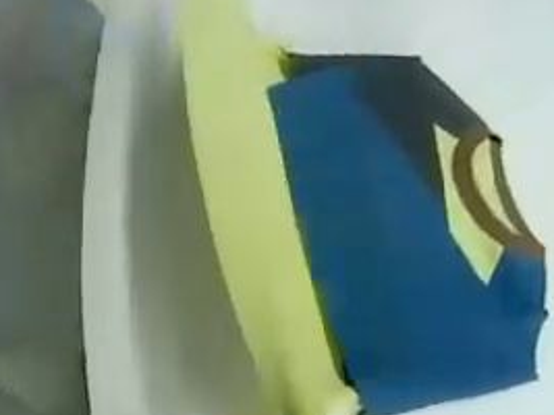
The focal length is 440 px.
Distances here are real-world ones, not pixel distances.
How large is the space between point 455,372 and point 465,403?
0.026 metres

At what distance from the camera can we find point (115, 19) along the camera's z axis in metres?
0.437

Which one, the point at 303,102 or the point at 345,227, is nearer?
the point at 345,227

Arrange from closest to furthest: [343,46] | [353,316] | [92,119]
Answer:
[353,316]
[92,119]
[343,46]

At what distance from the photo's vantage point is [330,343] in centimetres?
28.3

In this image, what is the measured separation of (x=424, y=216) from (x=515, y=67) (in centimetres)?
28.7

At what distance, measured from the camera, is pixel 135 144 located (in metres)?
0.353

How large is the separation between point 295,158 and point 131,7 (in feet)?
0.925

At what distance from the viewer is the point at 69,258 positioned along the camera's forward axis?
0.307 m

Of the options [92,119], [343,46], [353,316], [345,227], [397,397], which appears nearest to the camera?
[397,397]

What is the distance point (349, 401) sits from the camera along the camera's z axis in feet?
0.873

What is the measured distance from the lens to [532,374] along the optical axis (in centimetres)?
27.9

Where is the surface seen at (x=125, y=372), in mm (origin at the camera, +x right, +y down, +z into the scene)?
(-101, 107, 263)

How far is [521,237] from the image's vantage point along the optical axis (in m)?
0.340

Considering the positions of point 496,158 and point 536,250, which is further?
point 496,158

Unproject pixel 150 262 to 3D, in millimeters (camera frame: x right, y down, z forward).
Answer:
(-90, 38, 303)

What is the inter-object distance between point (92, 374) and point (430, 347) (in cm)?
23.4

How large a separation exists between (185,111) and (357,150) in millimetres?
153

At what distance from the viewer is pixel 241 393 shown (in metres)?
0.264

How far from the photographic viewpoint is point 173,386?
10.31 inches

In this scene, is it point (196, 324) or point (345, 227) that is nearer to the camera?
point (196, 324)

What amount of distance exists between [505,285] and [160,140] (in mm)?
306

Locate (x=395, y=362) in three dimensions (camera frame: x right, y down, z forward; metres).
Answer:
(0.080, 0.105, 0.278)
